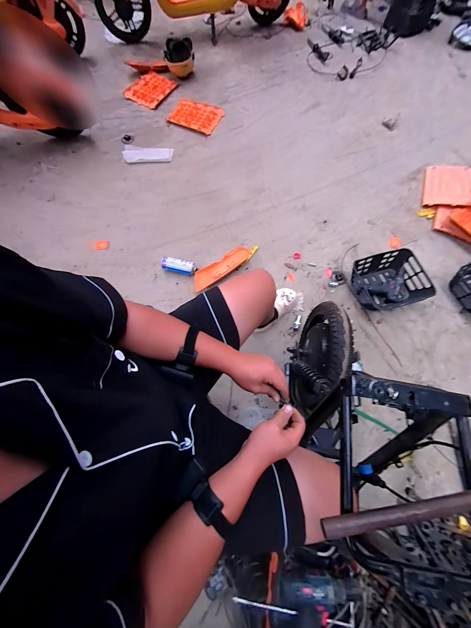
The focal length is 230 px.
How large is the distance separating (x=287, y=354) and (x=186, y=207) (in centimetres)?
104.0

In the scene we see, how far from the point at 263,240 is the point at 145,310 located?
100.9 centimetres

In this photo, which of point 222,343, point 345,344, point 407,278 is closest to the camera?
point 222,343

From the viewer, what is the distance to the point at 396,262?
1.216 m

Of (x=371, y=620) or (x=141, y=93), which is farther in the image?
(x=141, y=93)

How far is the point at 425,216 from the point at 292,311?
111.0 centimetres

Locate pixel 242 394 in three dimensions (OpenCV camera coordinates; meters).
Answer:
(0.032, 0.363, 1.003)

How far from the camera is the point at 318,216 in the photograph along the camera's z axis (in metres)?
1.399

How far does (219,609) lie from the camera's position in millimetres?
815

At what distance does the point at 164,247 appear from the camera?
1.250 m

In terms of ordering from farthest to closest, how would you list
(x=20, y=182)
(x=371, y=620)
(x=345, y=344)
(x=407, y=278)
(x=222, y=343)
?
(x=20, y=182) > (x=407, y=278) > (x=371, y=620) > (x=345, y=344) > (x=222, y=343)

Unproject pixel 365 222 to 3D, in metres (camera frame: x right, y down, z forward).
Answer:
(0.787, -0.550, 1.383)

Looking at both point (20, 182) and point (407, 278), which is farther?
point (20, 182)

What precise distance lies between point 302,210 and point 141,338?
1.361 metres

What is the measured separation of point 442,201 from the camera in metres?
1.429

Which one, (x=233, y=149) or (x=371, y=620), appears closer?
(x=371, y=620)

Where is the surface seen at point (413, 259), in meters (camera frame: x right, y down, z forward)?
(0.920, -0.276, 1.176)

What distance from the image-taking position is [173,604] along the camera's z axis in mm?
279

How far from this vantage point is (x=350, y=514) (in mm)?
317

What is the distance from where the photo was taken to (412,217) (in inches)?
56.61

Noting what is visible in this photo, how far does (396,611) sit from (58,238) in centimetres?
223.8

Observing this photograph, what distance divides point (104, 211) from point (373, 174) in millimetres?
1775

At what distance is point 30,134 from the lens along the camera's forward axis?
1460mm
